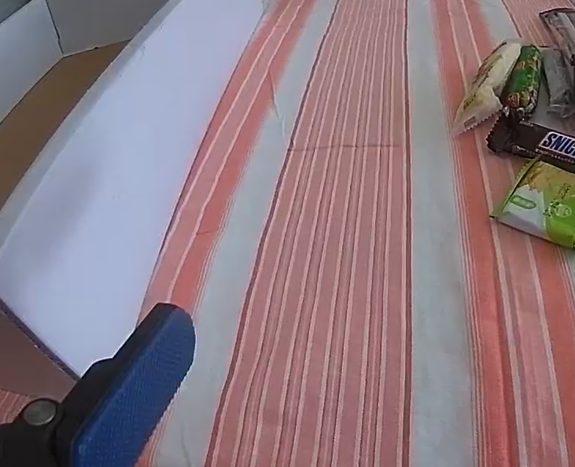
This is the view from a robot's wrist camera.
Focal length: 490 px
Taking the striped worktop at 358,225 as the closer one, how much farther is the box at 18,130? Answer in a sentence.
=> The extra depth of the box at 18,130 over the striped worktop at 358,225 is 7.8 in.
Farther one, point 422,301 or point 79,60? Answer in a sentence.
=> In terms of distance to the camera, between point 422,301 and point 79,60 the larger belongs to point 79,60.
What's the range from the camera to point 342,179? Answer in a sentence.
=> From the look of it, point 342,179 is 12.0 in from the camera.
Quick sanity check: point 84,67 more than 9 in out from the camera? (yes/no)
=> yes
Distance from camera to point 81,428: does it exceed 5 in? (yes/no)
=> no
